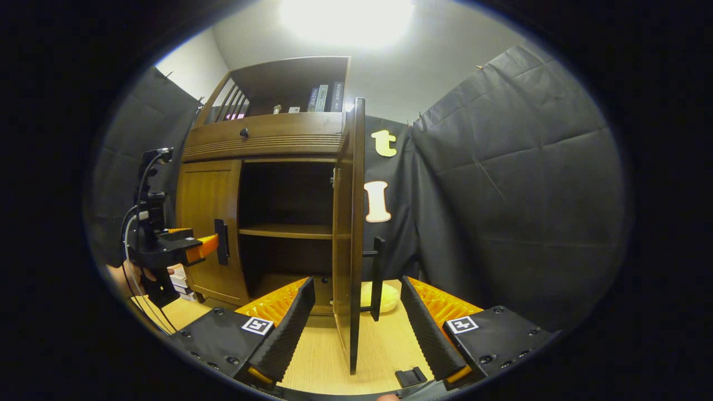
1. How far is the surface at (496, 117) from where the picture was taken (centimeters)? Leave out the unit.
52.5
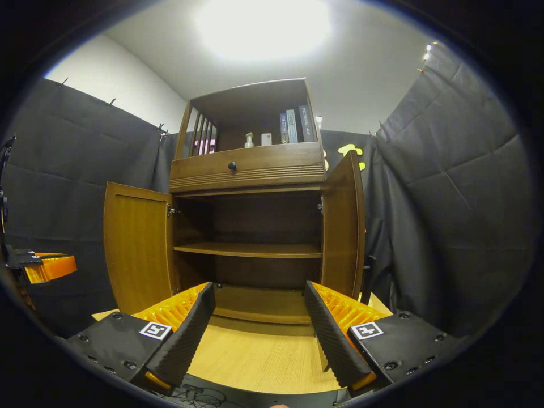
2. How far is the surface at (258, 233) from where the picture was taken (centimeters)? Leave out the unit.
88.6
